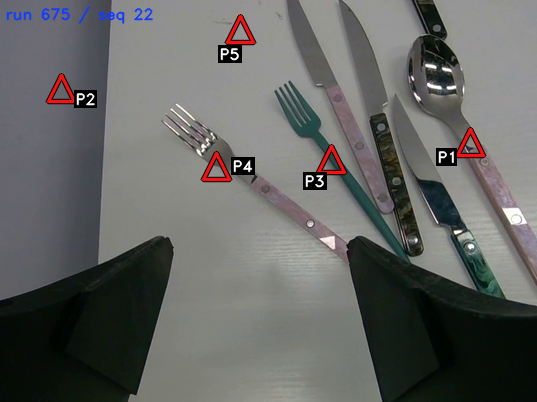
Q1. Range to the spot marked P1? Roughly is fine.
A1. The camera is 10 inches from the spot marked P1.

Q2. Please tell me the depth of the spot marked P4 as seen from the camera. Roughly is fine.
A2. Somewhere near 11 inches.

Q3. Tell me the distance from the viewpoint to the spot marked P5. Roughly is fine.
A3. It's roughly 12 inches from the lens.

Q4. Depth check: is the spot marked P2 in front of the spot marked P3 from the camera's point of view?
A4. nope

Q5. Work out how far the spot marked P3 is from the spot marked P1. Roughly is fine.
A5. approx 4 inches

